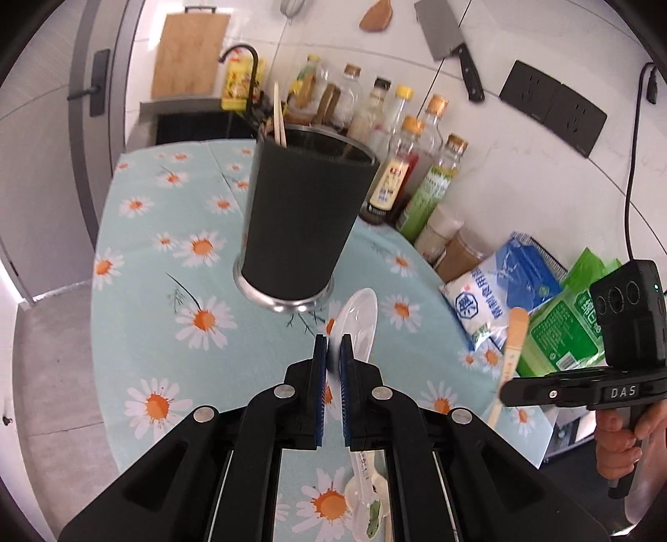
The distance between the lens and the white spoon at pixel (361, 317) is 15 centimeters.
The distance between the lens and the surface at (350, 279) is 33 centimeters.
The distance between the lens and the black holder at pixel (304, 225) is 20 centimeters.
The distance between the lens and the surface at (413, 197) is 42 centimeters.
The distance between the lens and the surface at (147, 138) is 49 centimeters.
